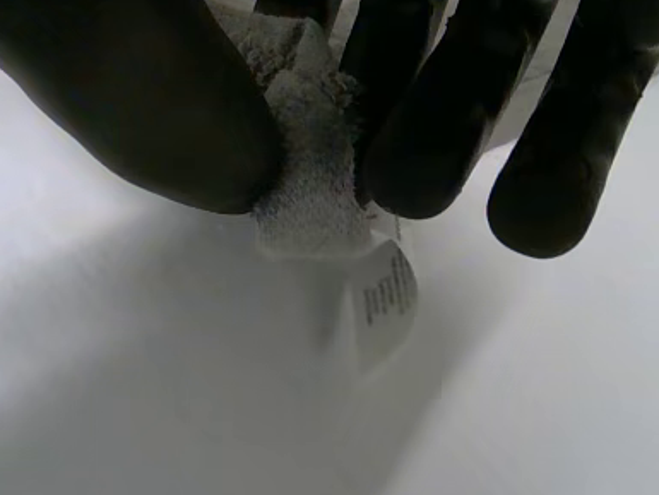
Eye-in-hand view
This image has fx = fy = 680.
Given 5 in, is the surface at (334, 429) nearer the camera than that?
no
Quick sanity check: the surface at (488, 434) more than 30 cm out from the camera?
no
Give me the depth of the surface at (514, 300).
20.9 cm from the camera.
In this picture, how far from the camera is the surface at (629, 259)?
It's 25.1 cm away.
